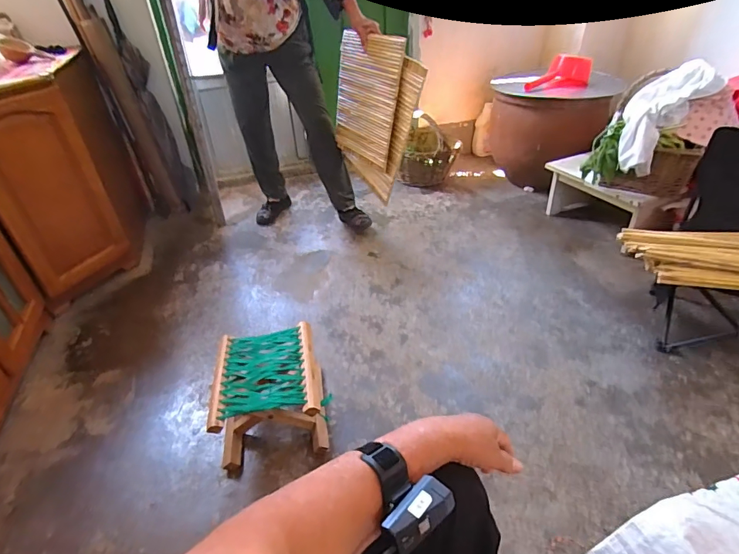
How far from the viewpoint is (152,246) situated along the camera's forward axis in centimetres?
182.9

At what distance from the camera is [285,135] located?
2.179 meters

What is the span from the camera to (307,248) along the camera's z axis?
1748 millimetres

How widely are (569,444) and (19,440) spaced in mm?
1346

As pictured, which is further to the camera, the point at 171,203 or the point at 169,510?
the point at 171,203

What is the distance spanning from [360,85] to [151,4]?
95.9 centimetres

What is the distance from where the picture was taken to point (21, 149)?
1.257 m

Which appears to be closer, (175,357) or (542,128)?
(175,357)

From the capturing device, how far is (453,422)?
48.4 centimetres

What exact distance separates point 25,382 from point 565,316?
1.591 m

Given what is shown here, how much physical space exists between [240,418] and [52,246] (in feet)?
2.872

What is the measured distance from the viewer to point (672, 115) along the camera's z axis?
1.314m

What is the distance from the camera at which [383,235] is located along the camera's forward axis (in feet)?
5.795

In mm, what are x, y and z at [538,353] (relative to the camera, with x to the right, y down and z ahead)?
(483, 219, 1232)

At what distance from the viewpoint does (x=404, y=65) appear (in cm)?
125.2

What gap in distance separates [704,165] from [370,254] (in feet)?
3.460

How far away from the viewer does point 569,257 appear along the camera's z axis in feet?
5.211

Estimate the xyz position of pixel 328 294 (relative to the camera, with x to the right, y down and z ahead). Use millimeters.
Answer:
(-145, 61, 1503)

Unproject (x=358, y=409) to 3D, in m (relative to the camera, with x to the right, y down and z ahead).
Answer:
(-0.028, 0.341, 1.105)

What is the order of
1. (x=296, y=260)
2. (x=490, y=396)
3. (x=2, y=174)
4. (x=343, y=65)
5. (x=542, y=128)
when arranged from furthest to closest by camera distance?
(x=542, y=128) > (x=296, y=260) > (x=343, y=65) > (x=2, y=174) > (x=490, y=396)

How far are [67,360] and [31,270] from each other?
1.000 feet

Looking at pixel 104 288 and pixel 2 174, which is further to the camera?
pixel 104 288

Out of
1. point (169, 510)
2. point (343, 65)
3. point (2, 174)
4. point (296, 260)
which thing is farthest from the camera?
point (296, 260)
